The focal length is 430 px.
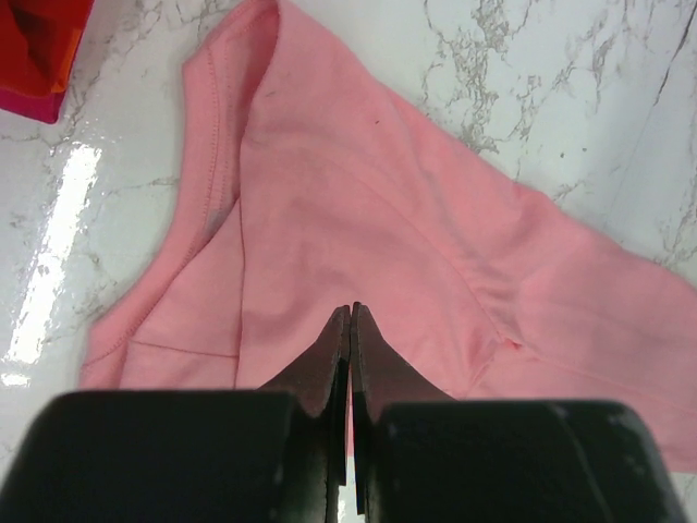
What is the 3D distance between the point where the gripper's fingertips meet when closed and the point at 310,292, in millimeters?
100

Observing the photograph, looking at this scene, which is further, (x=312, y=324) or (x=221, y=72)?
(x=312, y=324)

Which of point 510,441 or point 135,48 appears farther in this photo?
point 135,48

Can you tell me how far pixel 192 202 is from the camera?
212 mm

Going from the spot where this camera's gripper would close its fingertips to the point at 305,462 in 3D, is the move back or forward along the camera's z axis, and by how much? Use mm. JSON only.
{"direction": "back", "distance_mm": 103}

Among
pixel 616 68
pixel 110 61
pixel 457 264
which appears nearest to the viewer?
pixel 110 61

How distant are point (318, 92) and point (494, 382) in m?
0.241

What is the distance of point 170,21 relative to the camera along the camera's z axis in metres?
0.193

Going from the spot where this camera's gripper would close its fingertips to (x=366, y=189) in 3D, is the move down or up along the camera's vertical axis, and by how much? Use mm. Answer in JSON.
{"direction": "up", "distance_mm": 61}

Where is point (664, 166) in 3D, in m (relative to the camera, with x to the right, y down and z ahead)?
(0.260, -0.081, 0.354)

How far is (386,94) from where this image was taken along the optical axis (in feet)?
0.743

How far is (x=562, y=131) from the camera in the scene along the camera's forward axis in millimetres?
300

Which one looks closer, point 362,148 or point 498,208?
point 362,148

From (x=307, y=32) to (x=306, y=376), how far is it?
17.4cm

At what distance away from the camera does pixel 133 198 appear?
203 mm

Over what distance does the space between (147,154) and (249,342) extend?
0.109 meters

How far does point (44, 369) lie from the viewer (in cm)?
20.3

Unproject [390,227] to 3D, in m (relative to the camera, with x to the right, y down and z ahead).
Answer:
(0.021, -0.022, 0.259)

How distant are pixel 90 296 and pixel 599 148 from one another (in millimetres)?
348

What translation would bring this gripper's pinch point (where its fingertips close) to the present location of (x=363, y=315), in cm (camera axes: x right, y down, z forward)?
(0.4, -0.2, -1.4)

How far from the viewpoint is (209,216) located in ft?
0.710

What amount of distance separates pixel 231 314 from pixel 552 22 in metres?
0.274

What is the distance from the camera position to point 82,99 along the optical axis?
186 millimetres

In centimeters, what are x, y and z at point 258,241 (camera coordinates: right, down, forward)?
(-5.2, -1.2, 23.0)

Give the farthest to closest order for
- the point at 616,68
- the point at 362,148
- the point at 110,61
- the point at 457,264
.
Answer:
1. the point at 616,68
2. the point at 457,264
3. the point at 362,148
4. the point at 110,61

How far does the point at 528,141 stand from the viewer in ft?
0.952

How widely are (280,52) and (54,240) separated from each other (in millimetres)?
135
